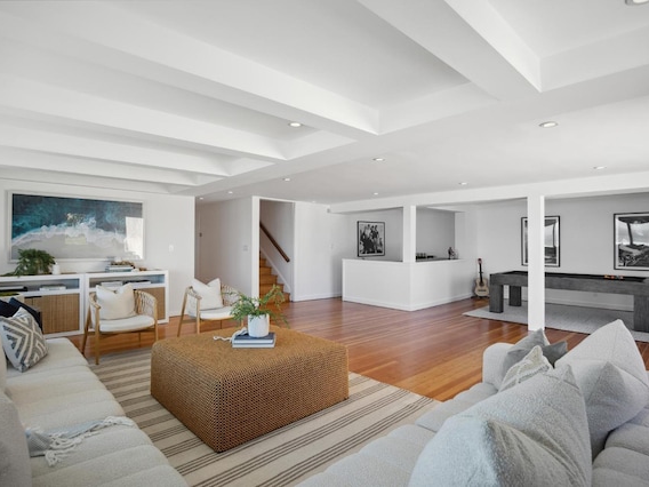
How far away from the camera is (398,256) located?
10.4 m

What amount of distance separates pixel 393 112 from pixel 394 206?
16.4 feet

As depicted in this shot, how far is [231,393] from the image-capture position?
94.7 inches

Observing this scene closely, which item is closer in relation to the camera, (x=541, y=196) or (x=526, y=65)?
(x=526, y=65)

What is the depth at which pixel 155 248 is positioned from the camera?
253 inches

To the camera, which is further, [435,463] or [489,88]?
[489,88]

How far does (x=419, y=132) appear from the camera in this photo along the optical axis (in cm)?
295

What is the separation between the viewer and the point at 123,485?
137cm

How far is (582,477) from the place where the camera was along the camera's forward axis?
3.21 feet

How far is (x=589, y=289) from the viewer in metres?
6.08

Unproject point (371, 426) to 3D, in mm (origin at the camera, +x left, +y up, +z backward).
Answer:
(-343, -1329, -2728)

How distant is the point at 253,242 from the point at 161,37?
5.79 metres

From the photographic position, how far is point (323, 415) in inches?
113

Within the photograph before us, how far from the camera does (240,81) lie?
2221 mm

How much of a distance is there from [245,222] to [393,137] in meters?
5.18

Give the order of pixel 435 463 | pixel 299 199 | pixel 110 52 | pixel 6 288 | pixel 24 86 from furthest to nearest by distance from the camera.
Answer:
1. pixel 299 199
2. pixel 6 288
3. pixel 24 86
4. pixel 110 52
5. pixel 435 463

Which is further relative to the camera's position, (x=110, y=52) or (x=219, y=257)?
(x=219, y=257)

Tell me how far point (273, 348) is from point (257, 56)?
208 centimetres

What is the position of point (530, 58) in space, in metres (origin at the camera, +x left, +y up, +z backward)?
(-1.15, 1.03, -2.11)

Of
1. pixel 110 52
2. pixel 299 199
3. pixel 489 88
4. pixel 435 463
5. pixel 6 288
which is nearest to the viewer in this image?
pixel 435 463

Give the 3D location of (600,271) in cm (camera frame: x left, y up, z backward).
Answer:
(-573, -58, -784)

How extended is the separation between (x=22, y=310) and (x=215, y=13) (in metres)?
2.80

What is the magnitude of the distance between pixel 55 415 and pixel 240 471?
3.38 ft
